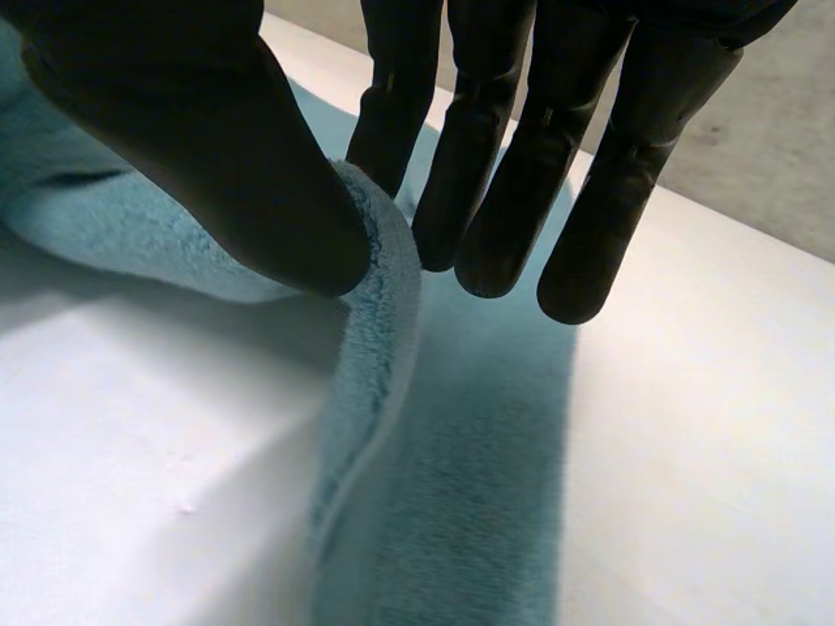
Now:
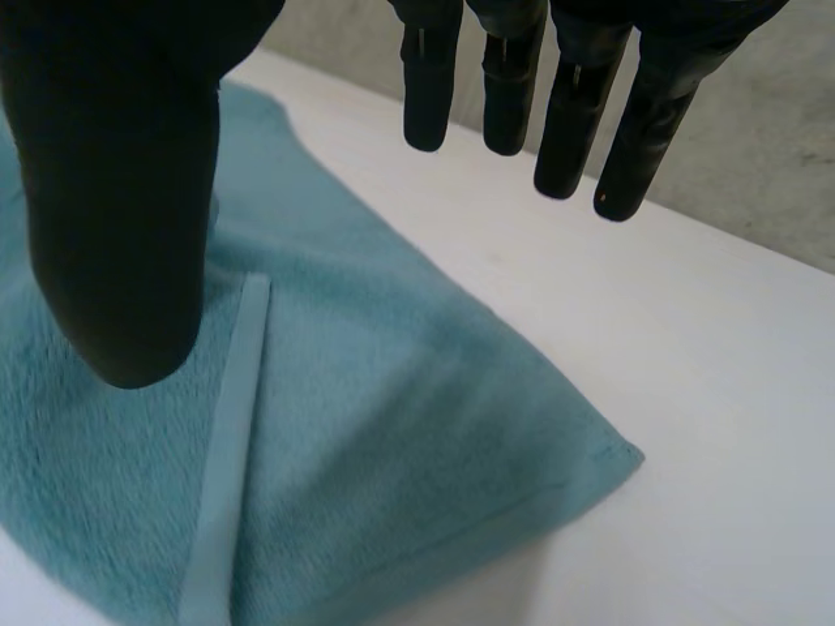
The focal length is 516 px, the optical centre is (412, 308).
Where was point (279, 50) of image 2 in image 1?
[330, 33]
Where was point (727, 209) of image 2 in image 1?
[830, 235]
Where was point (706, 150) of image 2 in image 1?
[812, 167]
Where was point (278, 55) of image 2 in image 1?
[329, 38]
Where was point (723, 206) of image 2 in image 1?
[826, 232]
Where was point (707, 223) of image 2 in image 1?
[804, 250]
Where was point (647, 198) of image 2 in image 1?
[734, 218]
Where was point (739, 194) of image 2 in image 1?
out of view
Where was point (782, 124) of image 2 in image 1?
out of view
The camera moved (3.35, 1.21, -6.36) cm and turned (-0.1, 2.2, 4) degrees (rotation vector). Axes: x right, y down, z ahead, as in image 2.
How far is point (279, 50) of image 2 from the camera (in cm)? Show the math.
In image 1: (330, 33)
Lens distortion: small
Without the rotation = (330, 33) rotated by (0.1, -2.2, -4) degrees = (290, 37)
Parallax in y = 37 - 50 = -13 px
Pixels from centre = 37 - 308 = -271 px
Depth = (focal length · move down - pixels from centre · move ahead) / parallax = (516 · 1.21 - (-271) · (-6.36)) / (-13) = (624.36 - 1723.56) / (-13) = -1099.2 / (-13) = 84.6 cm
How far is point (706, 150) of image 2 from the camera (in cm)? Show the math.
In image 1: (812, 167)
Lens distortion: small
Without the rotation = (812, 167) rotated by (0.1, -2.2, -4) degrees = (771, 144)
Parallax in x = 771 - 706 = 65 px
Pixels from centre = 771 - 412 = 359 px
Depth = (focal length · move right - pixels from centre · move ahead) / parallax = (516 · 3.35 - 359 · (-6.36)) / 65 = (1728.6 - (-2283.24)) / 65 = 4011.84 / 65 = 61.7 cm
